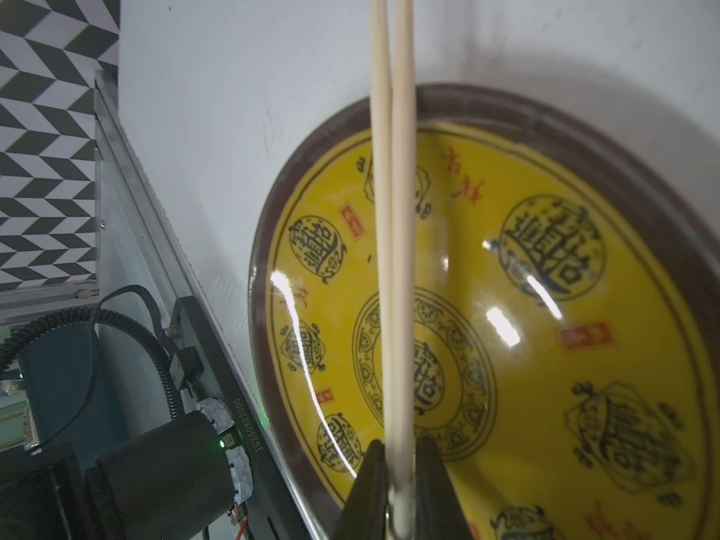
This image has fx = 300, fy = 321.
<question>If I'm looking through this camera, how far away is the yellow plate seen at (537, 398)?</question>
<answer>7.0 cm</answer>
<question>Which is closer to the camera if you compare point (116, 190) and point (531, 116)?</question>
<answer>Point (531, 116)</answer>
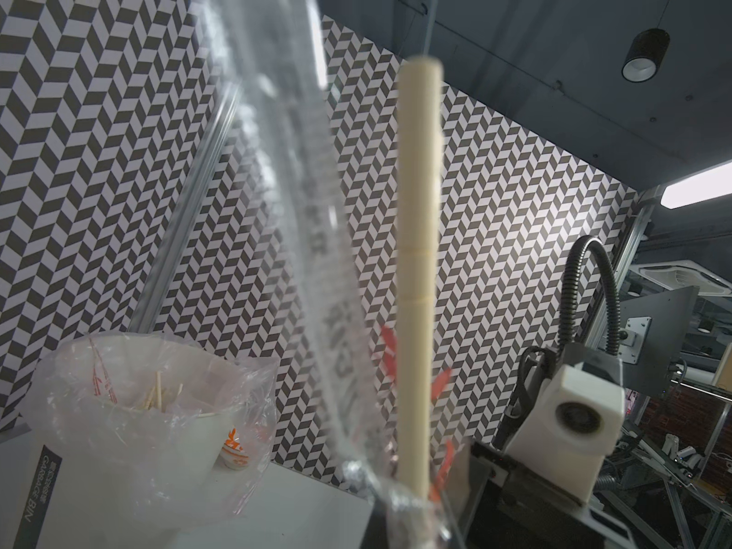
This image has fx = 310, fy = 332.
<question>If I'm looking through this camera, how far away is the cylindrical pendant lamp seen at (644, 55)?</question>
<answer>130.0 cm</answer>
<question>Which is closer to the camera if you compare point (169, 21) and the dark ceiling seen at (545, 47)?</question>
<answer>Point (169, 21)</answer>
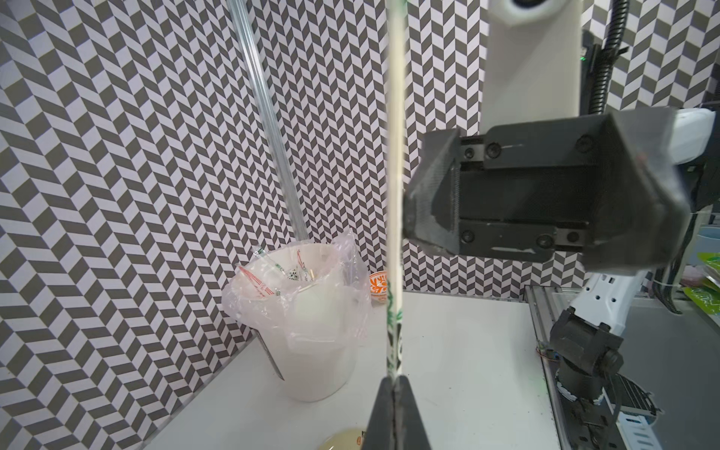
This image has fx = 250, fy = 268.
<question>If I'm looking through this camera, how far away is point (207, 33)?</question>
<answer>56.4 cm</answer>
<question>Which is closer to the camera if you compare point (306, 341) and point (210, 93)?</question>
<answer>Point (306, 341)</answer>
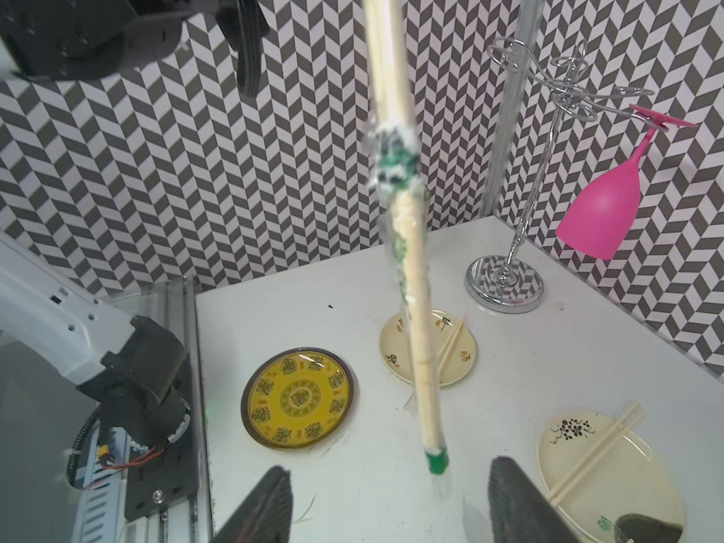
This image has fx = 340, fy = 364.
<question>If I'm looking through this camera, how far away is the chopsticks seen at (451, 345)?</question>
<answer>55.0 cm</answer>
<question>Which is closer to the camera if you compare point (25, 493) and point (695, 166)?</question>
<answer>Point (25, 493)</answer>
